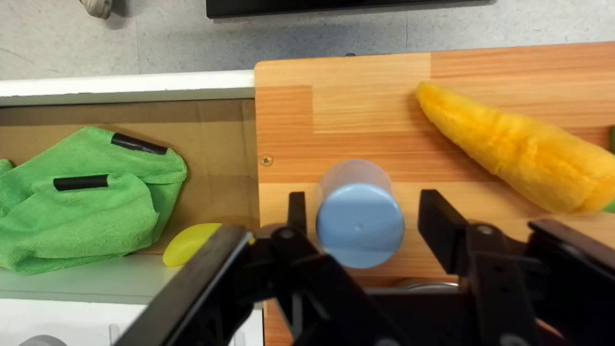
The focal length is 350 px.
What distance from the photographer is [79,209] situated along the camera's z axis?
326 mm

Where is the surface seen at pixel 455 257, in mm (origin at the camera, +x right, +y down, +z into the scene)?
(57, 32, 135)

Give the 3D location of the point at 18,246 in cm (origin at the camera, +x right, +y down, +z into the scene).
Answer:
(-24.7, 6.3, 30.3)

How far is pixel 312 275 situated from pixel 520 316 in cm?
4.9

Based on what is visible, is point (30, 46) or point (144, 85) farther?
point (30, 46)

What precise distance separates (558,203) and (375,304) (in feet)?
0.475

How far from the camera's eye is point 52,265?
31.7cm

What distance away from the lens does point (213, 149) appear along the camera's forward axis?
1.085 ft

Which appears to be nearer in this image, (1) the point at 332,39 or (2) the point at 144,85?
(2) the point at 144,85

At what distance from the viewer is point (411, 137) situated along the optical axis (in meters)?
0.216

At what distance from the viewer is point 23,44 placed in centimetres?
86.5

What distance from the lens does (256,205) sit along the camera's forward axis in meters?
0.343

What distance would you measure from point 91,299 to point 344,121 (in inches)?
8.99

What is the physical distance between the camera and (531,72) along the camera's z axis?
0.665 ft

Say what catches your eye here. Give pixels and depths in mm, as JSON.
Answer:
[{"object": "cup", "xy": [360, 226], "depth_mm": 153}]

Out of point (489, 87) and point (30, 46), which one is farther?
point (30, 46)

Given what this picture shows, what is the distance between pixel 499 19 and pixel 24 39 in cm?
109.6

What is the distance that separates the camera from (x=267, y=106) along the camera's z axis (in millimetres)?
228
